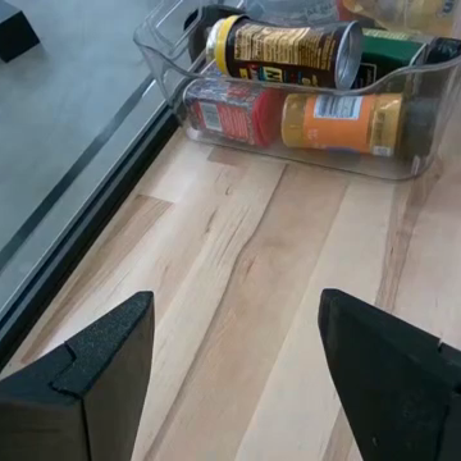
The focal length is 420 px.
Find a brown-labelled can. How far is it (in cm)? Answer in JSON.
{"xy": [307, 56], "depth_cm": 30.2}
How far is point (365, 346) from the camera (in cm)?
8.2
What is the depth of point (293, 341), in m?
0.267
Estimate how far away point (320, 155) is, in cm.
34.1
